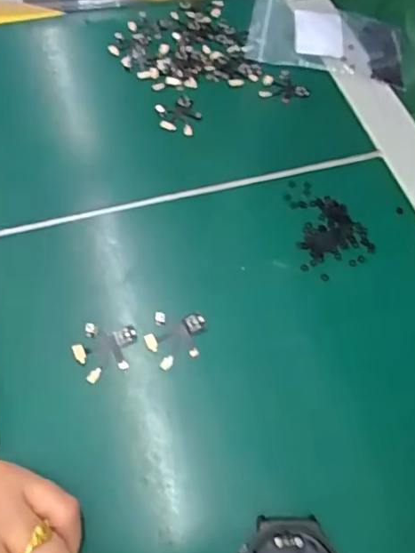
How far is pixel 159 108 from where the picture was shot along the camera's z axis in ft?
1.232

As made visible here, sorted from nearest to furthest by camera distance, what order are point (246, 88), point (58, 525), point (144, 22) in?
point (58, 525) → point (246, 88) → point (144, 22)

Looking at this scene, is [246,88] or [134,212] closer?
[134,212]

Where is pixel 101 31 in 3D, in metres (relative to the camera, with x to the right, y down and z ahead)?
(-0.092, -0.213, 0.444)

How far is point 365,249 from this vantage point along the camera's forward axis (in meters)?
0.323

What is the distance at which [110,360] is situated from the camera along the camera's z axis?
0.274 metres

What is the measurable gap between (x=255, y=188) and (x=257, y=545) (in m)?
0.218

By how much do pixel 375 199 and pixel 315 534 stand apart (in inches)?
8.56

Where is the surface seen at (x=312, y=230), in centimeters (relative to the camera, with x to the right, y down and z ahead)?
(6.8, -3.0, 32.8)

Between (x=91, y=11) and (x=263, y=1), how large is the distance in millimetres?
154

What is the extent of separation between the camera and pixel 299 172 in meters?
0.357

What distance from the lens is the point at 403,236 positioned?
1.095ft

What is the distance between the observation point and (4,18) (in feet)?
1.432

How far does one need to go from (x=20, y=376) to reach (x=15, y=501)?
0.076 m

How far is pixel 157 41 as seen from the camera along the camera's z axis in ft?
1.409

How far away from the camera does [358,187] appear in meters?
0.351

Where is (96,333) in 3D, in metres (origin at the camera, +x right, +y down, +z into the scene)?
(-0.063, 0.032, 0.281)

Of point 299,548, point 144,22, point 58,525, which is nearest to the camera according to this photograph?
point 58,525

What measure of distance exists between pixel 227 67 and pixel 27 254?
0.745 ft

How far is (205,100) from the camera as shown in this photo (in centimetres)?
39.2

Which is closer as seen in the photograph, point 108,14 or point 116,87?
point 116,87

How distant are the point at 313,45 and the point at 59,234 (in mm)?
271

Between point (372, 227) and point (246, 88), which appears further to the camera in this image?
point (246, 88)
